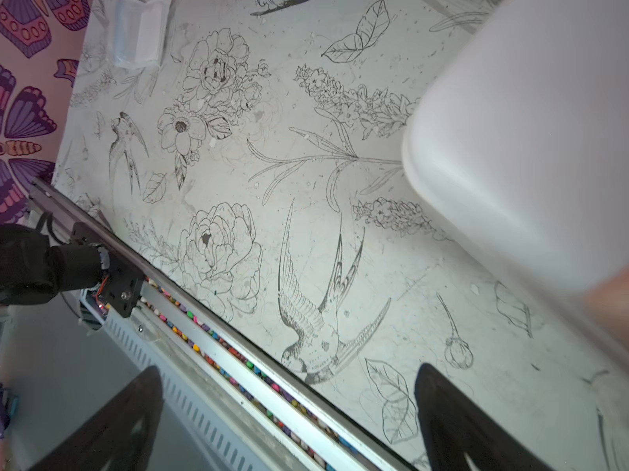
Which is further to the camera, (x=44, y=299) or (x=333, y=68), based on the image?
(x=44, y=299)

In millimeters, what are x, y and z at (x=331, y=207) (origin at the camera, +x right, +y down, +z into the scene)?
(16, -27, 265)

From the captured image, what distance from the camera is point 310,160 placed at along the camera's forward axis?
27.5 centimetres

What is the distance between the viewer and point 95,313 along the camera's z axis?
39.9 centimetres

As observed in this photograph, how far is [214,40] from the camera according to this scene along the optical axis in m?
0.33

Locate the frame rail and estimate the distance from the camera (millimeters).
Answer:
[225, 351], 308 millimeters

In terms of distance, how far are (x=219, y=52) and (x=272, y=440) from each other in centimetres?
43.2

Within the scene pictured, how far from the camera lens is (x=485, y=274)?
0.22m

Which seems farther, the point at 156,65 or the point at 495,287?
the point at 156,65

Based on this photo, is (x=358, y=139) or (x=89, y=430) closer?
(x=89, y=430)

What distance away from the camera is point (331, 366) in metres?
0.26

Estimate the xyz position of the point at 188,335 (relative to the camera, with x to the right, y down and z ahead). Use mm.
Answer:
(-166, 122, 332)

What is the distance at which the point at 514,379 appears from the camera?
21.2 centimetres

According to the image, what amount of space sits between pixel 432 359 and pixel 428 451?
0.15m

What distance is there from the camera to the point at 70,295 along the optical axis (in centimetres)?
43.2

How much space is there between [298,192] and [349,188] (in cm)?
5.4

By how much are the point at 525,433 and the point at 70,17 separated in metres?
0.87

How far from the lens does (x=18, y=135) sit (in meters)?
0.46
